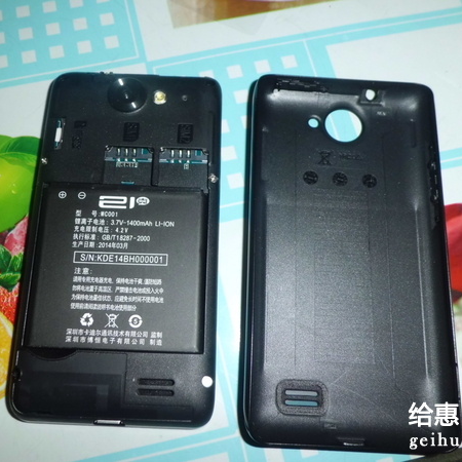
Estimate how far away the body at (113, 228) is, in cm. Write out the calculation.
Opposite edges: (124, 75), (108, 425)
Physical size: about 11.2 cm
Size in pixels = sqrt((124 - 108)^2 + (425 - 75)^2) = 350 px
Focal length: about 460 px
Depth = focal length * physical size / size in pixels = 460 * 11.2 / 350 = 14.7 cm
